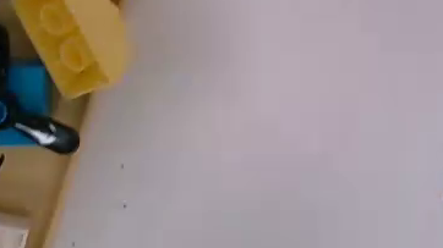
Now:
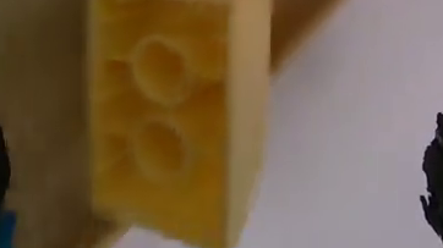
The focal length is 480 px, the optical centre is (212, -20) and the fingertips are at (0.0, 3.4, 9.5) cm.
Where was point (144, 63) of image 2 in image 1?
[47, 21]
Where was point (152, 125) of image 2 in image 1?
[65, 47]
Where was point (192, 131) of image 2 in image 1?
[77, 39]
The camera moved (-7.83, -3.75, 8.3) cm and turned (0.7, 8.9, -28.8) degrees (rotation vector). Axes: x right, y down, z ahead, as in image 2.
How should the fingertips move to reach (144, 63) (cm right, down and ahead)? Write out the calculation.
Match in image 1: (47, 21)
Lens distortion: small
Corrected for the turn = (47, 21) rotated by (-0.7, -8.9, 28.8) degrees = (-40, -80)
Parallax in x = -40 − 144 = -184 px
Pixels from centre = -40 − 212 = -252 px
Depth = (focal length × move right − pixels from centre × move ahead) ÷ parallax = (480 × (-7.83) − (-252) × 8.3) ÷ (-184) = (-3758.4 − (-2091.6)) ÷ (-184) = -1666.8 ÷ (-184) = 9.1 cm
Right of the camera = (x − centre x) × depth ÷ focal length = (144 − 212) × 9.1 ÷ 480 = -1.3 cm
Down from the camera = (y − centre y) × depth ÷ focal length = (63 − (-20)) × 9.1 ÷ 480 = 1.6 cm
From the fingertips = (right, down, depth) − fingertips = (-1.3, 1.6, 9.1) − (0.0, 3.4, 9.5) = (-1.3, -1.8, -0.4) cm
Between the fingers? no
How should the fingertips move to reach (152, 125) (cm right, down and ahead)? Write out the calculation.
Match in image 1: (65, 47)
Lens distortion: small
Corrected for the turn = (65, 47) rotated by (-0.7, -8.9, 28.8) degrees = (-35, -46)
Parallax in x = -35 − 152 = -187 px
Pixels from centre = -35 − 212 = -247 px
Depth = (focal length × move right − pixels from centre × move ahead) ÷ parallax = (480 × (-7.83) − (-247) × 8.3) ÷ (-187) = (-3758.4 − (-2050.1)) ÷ (-187) = -1708.3 ÷ (-187) = 9.1 cm
Right of the camera = (x − centre x) × depth ÷ focal length = (152 − 212) × 9.1 ÷ 480 = -1.1 cm
Down from the camera = (y − centre y) × depth ÷ focal length = (125 − (-20)) × 9.1 ÷ 480 = 2.7 cm
From the fingertips = (right, down, depth) − fingertips = (-1.1, 2.7, 9.1) − (0.0, 3.4, 9.5) = (-1.1, -0.7, -0.4) cm
Between the fingers? yes
